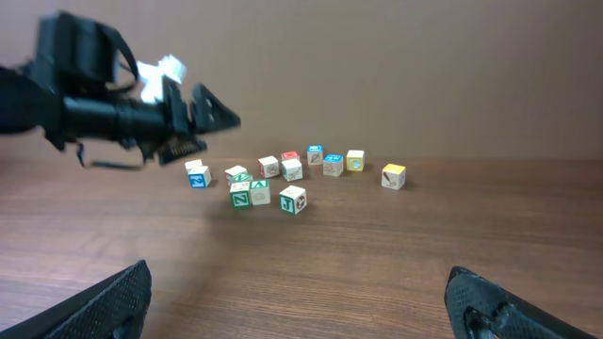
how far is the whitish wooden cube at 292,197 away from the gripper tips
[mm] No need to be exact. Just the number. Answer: 360
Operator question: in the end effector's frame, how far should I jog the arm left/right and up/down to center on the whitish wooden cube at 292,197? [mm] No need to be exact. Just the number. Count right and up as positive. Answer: (-11, -156)
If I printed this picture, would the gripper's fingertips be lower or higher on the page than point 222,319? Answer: higher
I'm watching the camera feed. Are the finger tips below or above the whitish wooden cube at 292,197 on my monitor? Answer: below
